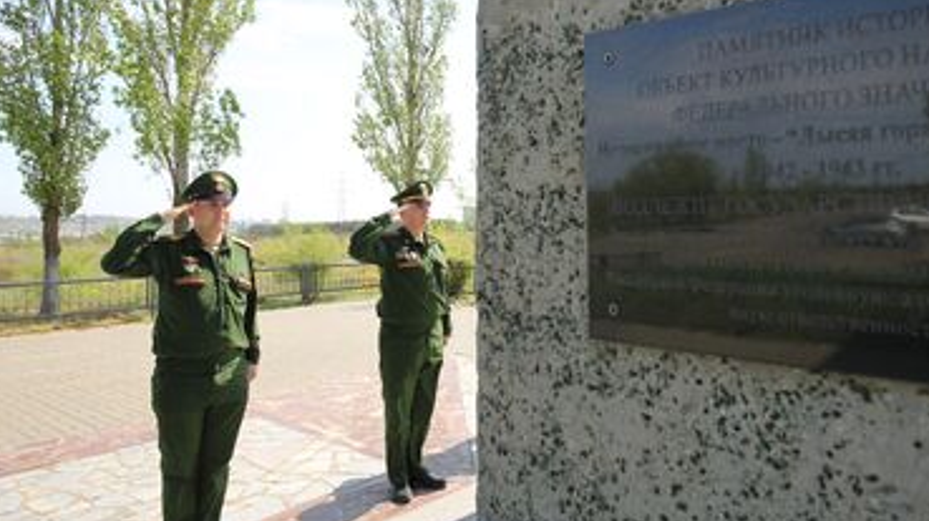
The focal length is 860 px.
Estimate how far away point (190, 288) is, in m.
3.835
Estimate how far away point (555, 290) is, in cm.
211.1
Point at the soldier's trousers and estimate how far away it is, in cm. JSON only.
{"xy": [197, 446], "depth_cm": 377.2}
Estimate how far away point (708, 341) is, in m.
1.851
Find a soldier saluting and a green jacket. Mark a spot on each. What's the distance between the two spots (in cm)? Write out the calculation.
Soldier saluting: pixel (197, 363), depth ~ 378.6 cm
Green jacket: pixel (192, 290), depth ~ 383.9 cm
Offset across the image ~ 31.7 cm
Depth offset = 383.9 - 378.6 = 5.3 cm
Total distance = sqrt(offset across the image**2 + depth offset**2) = sqrt(31.7**2 + 5.3**2) = 32.1 cm
